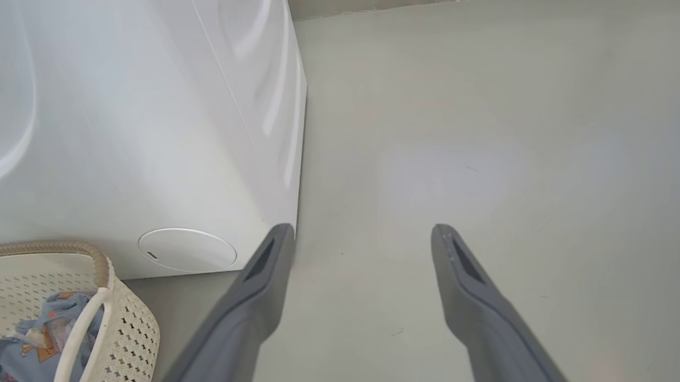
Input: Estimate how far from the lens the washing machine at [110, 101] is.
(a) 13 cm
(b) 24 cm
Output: (b) 24 cm
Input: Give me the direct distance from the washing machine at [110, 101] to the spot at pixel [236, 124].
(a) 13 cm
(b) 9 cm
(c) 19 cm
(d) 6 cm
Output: (b) 9 cm
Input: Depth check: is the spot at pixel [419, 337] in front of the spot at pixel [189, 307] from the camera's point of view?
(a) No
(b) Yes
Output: (b) Yes
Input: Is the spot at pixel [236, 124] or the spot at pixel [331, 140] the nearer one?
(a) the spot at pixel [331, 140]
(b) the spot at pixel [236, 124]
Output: (b) the spot at pixel [236, 124]
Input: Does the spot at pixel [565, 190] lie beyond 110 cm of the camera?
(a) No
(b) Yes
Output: (a) No
